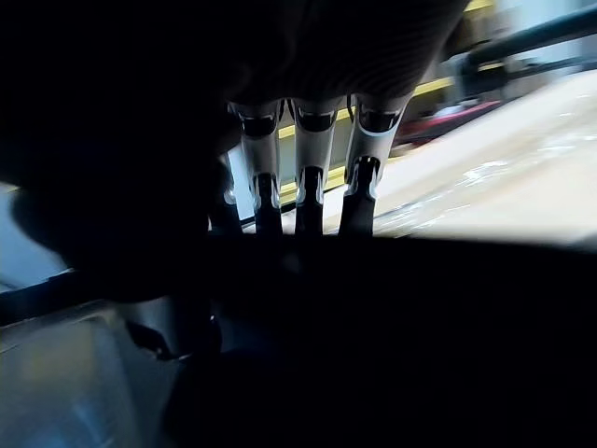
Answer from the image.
In camera coordinates, the point at column 89, row 408 has a depth of 98 mm.
Comparing the point at column 75, row 301 and the point at column 160, row 299, the more distant object is the point at column 75, row 301.
The distance between the lens and the point at column 71, row 378 is 106 mm.
Of the point at column 582, row 212 and the point at column 104, row 350, the more remote from the camera is the point at column 582, row 212.
Measured from the camera, the point at column 542, row 182 is 194 mm away.
